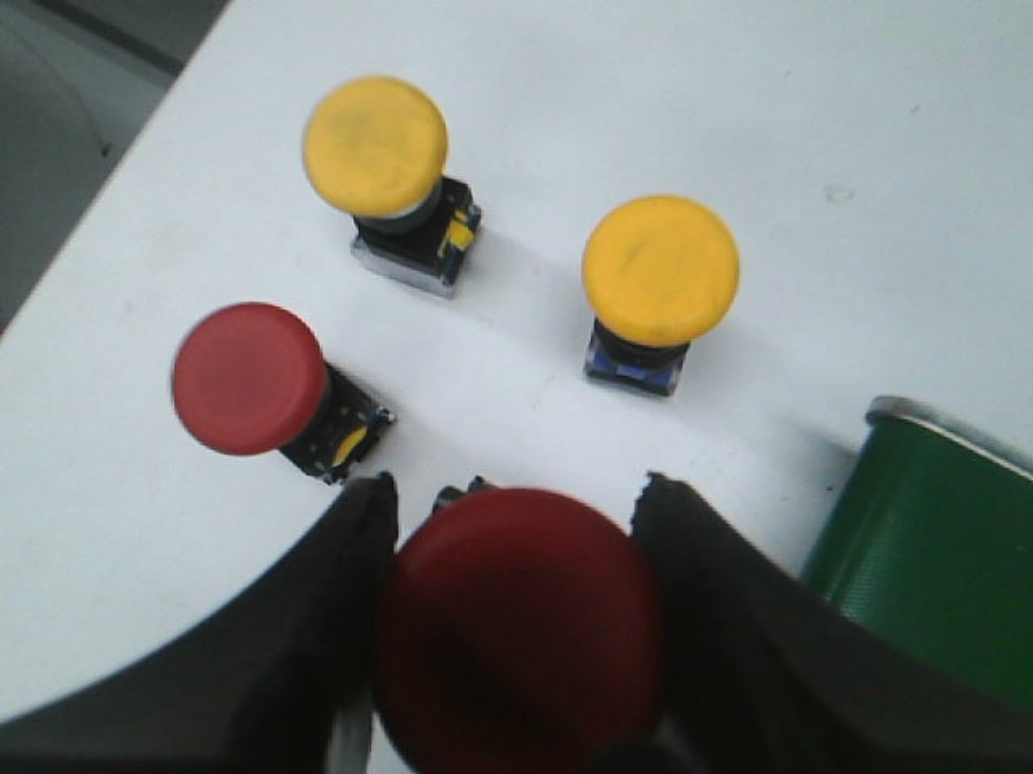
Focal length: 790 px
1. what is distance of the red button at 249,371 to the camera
~195 millimeters
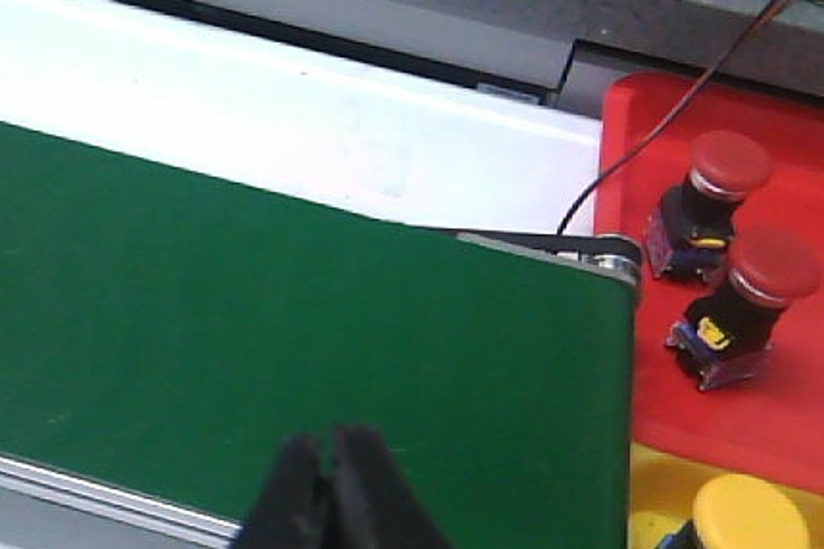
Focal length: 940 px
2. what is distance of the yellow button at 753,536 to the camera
~310 millimeters
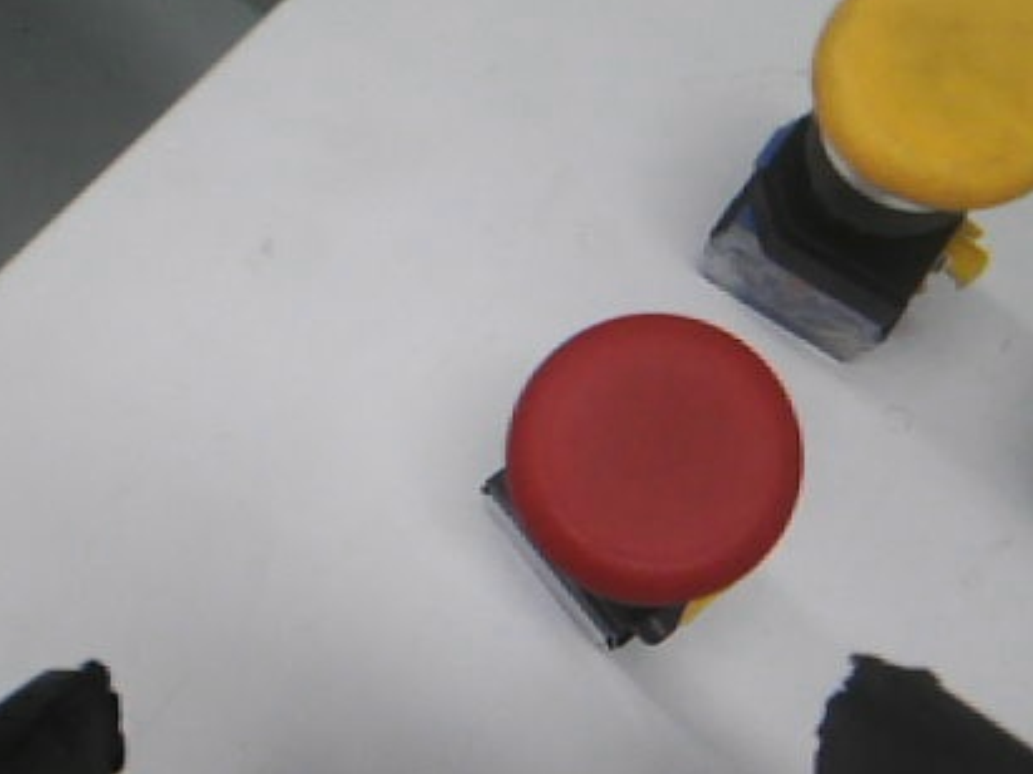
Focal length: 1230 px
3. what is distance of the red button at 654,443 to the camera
~158 millimeters
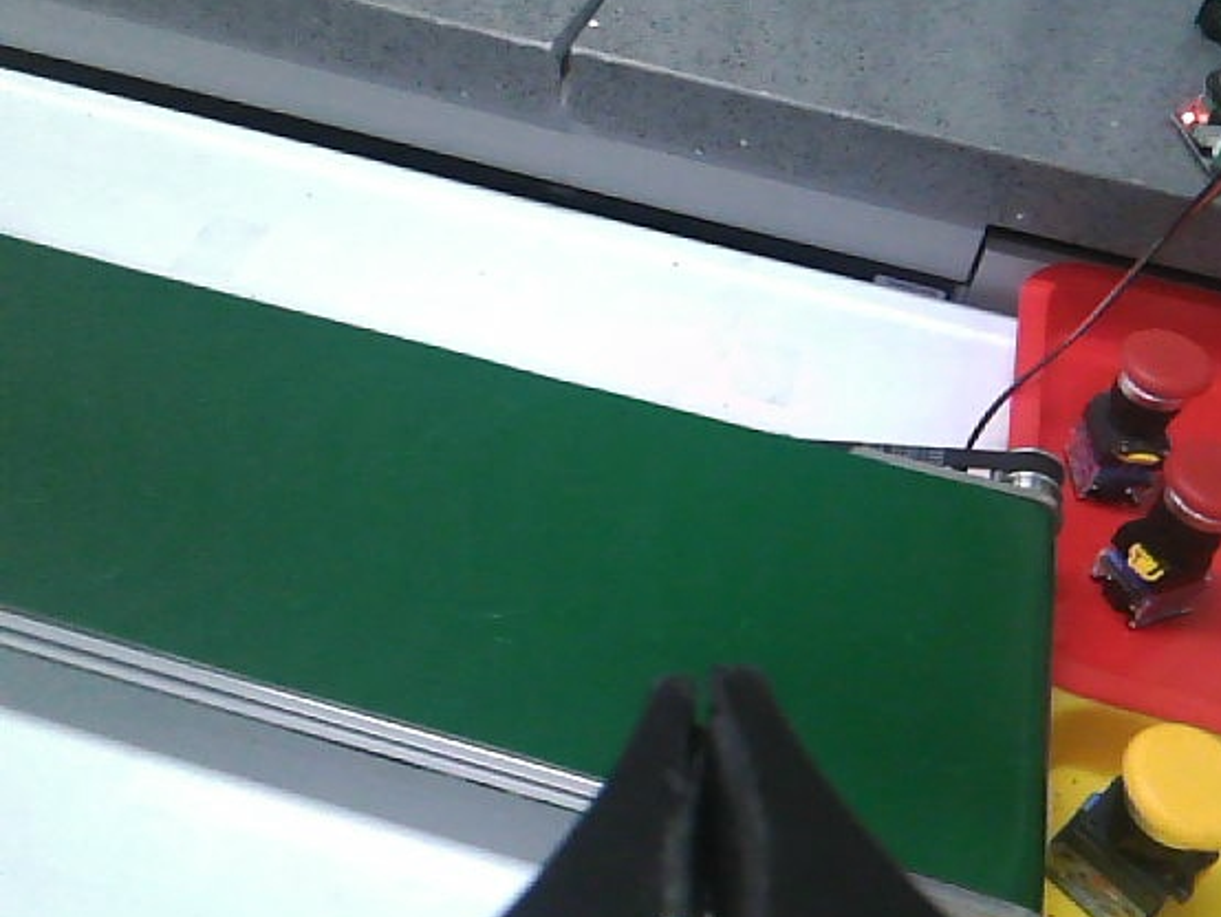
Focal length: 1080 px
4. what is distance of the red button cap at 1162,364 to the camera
~434 millimeters
